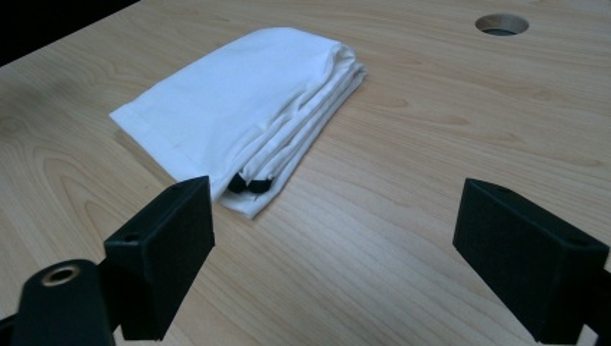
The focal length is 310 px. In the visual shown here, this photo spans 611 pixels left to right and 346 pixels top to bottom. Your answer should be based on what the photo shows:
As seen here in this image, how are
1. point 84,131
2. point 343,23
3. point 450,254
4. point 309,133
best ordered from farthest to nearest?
point 343,23 → point 84,131 → point 309,133 → point 450,254

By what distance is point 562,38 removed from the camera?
296 mm

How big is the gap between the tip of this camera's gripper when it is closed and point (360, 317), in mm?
88

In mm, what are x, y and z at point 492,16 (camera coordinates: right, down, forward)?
(205, -171, 341)

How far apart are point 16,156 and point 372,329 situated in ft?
1.165

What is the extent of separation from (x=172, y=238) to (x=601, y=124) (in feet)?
0.947

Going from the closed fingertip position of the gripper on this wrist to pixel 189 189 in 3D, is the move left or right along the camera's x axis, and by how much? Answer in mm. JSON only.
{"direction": "left", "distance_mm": 40}

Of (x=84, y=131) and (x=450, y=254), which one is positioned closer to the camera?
(x=450, y=254)

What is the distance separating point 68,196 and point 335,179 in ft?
0.709

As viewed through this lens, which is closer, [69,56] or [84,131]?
[84,131]

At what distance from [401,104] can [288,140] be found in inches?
4.14

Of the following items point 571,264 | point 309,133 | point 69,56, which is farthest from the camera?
point 69,56

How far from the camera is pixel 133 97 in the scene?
0.340 meters

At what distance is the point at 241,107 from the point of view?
265 mm

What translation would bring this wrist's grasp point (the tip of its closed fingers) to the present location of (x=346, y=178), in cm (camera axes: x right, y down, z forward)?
(2.1, -0.3, 11.2)

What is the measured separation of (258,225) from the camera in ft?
0.684

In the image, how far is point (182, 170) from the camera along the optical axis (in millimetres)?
231

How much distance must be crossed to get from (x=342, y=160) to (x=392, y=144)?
41mm

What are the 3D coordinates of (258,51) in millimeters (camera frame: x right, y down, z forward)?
(-45, -117, 302)

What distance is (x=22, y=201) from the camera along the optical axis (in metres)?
0.257

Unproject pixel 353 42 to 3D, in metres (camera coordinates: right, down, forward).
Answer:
(0.054, -0.144, 0.346)

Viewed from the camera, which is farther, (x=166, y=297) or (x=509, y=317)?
(x=509, y=317)

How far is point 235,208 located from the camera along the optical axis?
21.1 centimetres

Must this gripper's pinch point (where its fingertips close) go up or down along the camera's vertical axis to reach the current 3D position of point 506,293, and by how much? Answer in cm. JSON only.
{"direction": "down", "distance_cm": 2.3}

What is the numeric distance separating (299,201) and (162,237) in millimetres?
151

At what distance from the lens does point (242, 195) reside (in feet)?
0.718

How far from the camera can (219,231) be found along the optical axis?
0.210m
